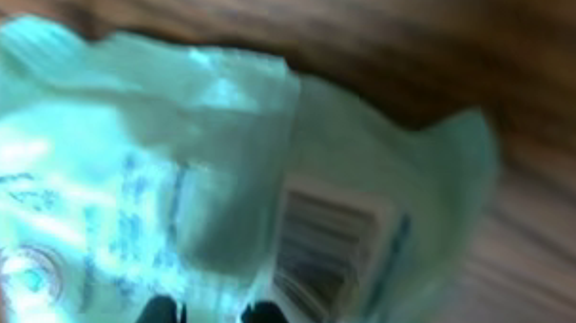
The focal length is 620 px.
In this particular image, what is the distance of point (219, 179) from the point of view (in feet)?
0.32

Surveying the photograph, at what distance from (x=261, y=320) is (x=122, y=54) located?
0.05 meters

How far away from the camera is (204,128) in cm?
9.8

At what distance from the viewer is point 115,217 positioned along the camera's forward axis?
10.3 centimetres

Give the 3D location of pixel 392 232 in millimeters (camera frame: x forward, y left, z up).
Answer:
(97, -16, -11)

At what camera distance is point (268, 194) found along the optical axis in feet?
0.32

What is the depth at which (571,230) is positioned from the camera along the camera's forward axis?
0.10 meters

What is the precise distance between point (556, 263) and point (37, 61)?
9.4 centimetres

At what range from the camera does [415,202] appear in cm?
9.7

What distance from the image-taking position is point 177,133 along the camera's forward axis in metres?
0.10

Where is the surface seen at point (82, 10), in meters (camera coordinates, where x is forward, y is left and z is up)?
(0.104, 0.036, 0.027)

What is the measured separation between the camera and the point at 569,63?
87mm

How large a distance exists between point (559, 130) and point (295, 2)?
43 mm

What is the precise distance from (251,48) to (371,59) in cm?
1.9

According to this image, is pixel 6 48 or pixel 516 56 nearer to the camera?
pixel 516 56

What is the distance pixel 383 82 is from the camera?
0.315ft

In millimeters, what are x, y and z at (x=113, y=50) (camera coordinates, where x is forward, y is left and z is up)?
(104, 31, 19)

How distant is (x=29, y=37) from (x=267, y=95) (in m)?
0.05
